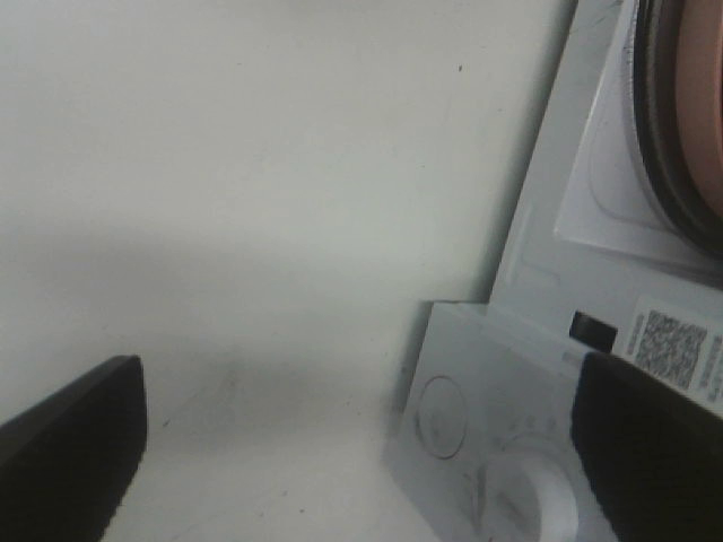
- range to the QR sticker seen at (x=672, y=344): 18.1 cm.
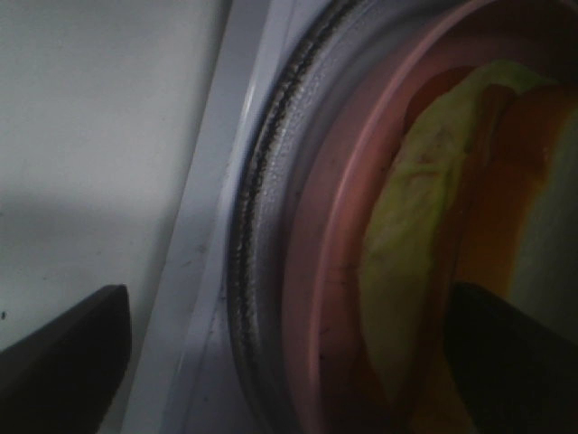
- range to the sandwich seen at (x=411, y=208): 16.2 cm.
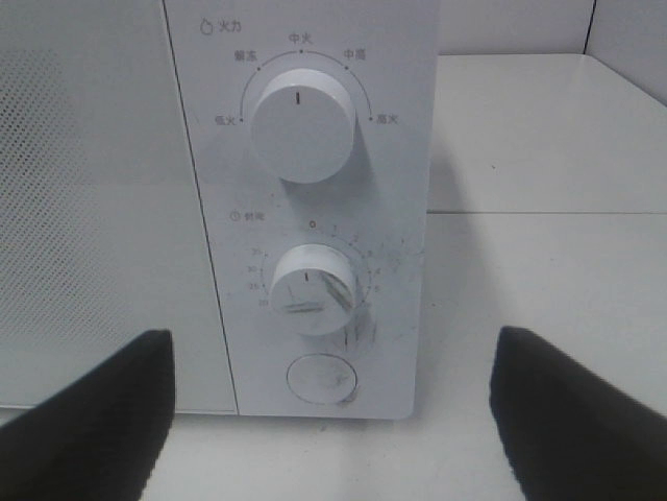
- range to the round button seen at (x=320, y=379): 26.3 cm.
